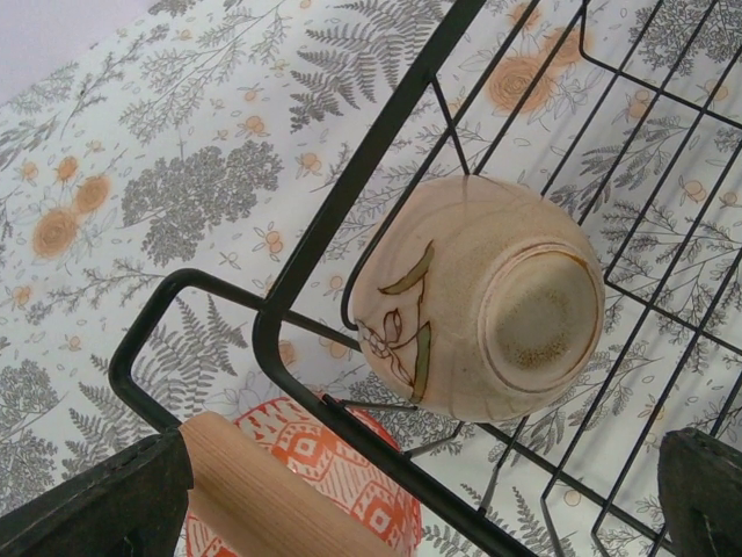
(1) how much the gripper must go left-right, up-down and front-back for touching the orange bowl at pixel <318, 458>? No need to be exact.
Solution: 0.06 m to the left, 0.14 m down, 0.14 m forward
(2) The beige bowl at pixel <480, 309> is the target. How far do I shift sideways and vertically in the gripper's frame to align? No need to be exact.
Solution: 0.02 m to the right, 0.02 m down
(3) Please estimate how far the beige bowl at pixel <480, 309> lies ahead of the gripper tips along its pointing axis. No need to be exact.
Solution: 0.10 m
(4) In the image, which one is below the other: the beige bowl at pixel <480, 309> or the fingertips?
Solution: the fingertips
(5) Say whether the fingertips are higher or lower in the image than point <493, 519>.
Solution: higher
